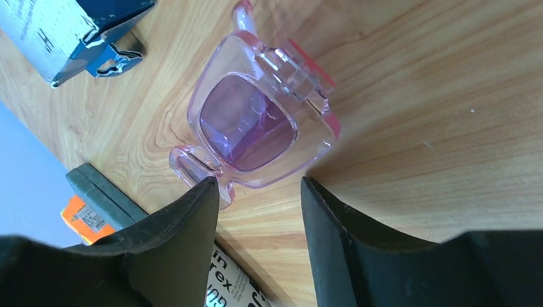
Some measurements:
Question: what depth is the spot at pixel (x=475, y=219) at
In centimetres, please. Return JSON.
Answer: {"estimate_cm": 10.7}

Question: From the camera's point of view, is the spot at pixel (x=352, y=149) more than 20 centimeters away? Return JSON.
Answer: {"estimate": false}

Question: Compute the depth difference, the spot at pixel (x=123, y=169) minus the spot at pixel (x=512, y=213). In centimetres, please. Return JSON.
Answer: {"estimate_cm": 24.3}

Question: I need to know which is nearer the camera, the spot at pixel (x=188, y=75) or the spot at pixel (x=438, y=168). Return JSON.
Answer: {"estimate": "spot at pixel (x=438, y=168)"}

Question: Is the spot at pixel (x=430, y=117) nearer than 20 centimeters to the camera or not? Return JSON.
Answer: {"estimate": true}

